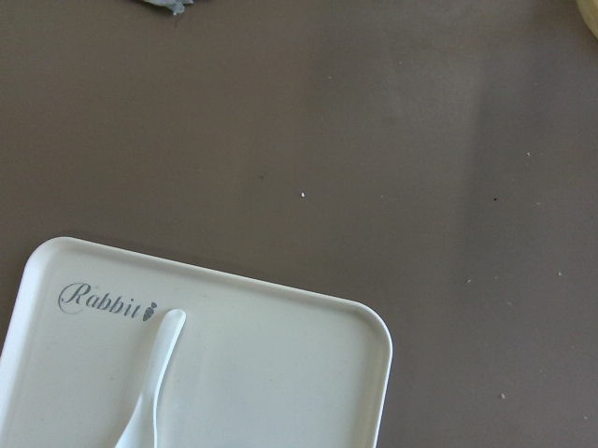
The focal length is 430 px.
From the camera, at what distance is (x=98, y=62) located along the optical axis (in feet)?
1.29

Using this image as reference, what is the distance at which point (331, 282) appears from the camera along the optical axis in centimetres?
33.9

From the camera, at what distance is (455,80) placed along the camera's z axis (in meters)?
0.35

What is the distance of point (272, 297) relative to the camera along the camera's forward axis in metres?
0.34

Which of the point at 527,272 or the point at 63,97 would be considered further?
the point at 63,97

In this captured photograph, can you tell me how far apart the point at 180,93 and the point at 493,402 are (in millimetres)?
352

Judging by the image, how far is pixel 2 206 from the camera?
387mm

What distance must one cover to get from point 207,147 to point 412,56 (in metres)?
0.19

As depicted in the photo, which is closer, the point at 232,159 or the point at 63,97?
the point at 232,159

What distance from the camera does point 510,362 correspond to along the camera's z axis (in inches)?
12.38

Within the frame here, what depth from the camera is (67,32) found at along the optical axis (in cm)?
40.4

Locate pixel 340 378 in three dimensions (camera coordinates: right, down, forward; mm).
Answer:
(31, 118, 327)

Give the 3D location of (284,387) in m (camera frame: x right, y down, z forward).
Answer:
(-0.012, 0.127, 0.331)

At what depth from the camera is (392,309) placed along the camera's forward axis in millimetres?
331

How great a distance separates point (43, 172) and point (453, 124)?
35.6cm

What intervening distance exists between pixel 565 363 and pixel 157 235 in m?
0.33

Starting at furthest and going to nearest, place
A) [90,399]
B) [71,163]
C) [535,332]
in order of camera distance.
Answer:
1. [71,163]
2. [90,399]
3. [535,332]

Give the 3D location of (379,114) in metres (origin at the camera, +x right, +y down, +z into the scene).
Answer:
(0.065, -0.089, 0.353)

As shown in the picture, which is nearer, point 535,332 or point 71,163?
point 535,332

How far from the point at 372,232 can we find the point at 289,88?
5.57 inches

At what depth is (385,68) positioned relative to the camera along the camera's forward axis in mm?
358

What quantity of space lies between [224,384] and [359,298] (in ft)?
0.41

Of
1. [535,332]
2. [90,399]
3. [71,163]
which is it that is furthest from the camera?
[71,163]
